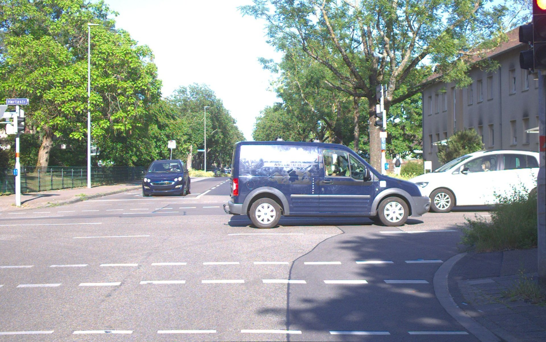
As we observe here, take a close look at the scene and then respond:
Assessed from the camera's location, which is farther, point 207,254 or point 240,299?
point 207,254

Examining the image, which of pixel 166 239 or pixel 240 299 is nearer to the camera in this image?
pixel 240 299

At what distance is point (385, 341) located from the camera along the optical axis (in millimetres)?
7993

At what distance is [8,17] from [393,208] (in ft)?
128

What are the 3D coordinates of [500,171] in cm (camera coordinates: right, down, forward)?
(583, 11, 2476)

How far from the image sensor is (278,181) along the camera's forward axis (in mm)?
20004

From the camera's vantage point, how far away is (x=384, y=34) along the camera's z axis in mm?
41531

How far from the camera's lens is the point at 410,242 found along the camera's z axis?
648 inches

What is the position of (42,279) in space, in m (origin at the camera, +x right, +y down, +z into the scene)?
(-2.80, 1.36, 11.96)

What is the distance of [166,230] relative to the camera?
19.8 metres

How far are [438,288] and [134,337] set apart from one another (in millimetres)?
4260

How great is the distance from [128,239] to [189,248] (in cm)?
260

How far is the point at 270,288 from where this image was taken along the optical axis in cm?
1092

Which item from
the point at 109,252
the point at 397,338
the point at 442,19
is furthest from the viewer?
the point at 442,19

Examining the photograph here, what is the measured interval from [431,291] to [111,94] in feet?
156

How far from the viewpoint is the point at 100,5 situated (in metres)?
55.9

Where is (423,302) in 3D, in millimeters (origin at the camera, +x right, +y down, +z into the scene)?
(1591, 1400, 10176)

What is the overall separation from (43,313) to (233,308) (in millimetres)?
1839

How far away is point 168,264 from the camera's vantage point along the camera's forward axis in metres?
13.4

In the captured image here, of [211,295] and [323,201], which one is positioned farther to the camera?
[323,201]

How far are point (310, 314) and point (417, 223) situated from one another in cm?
1181

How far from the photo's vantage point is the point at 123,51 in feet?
174

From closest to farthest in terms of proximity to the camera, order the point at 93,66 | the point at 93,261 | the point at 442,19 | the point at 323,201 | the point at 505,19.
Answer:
the point at 93,261 → the point at 323,201 → the point at 442,19 → the point at 505,19 → the point at 93,66
